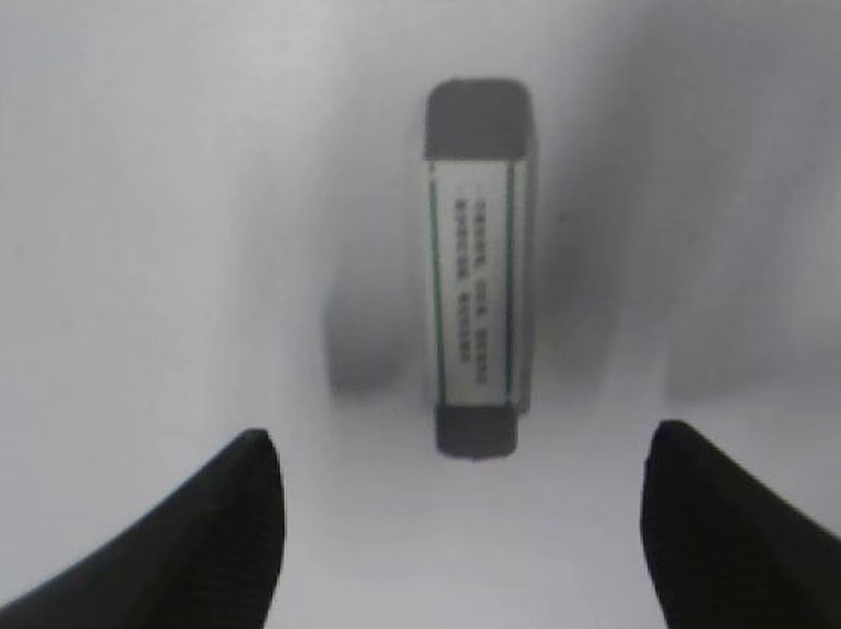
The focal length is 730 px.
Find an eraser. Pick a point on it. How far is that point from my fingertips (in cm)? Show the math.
Where the fingertips would meet: at (466, 482), depth ≈ 12.1 cm
Eraser: at (478, 140), depth ≈ 11.0 cm
Forward = object depth - fingertip depth = 11.0 - 12.1 = -1.1 cm
Right of the fingertips ≈ 0.2 cm
Down from the fingertips ≈ -5.4 cm
Total distance = sqrt(forward^2 + right^2 + down^2) = sqrt((-1.1)^2 + 0.2^2 + (-5.4)^2) = 5.5 cm
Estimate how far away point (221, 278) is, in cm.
13.2
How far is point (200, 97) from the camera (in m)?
0.115
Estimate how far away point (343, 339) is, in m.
0.137
